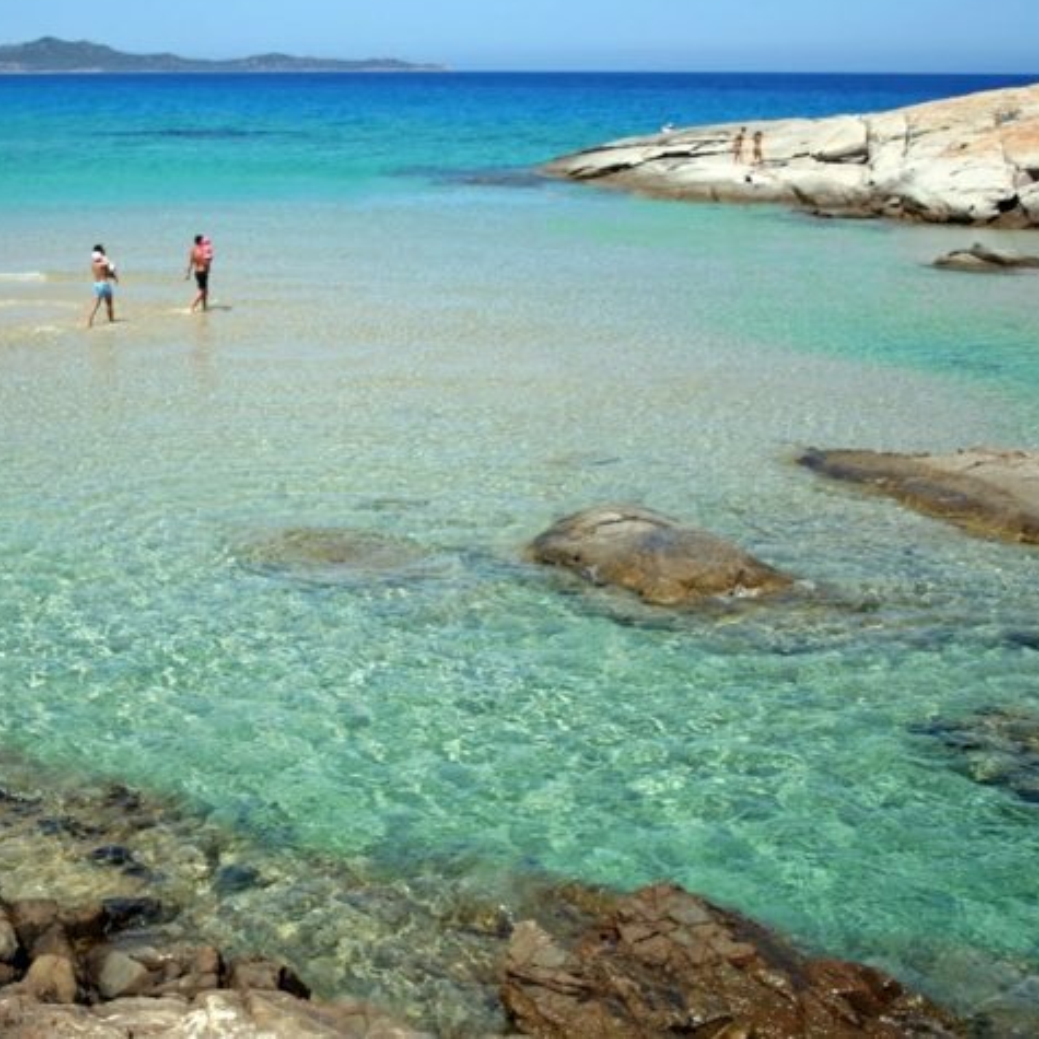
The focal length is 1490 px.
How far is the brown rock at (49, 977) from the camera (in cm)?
691.4
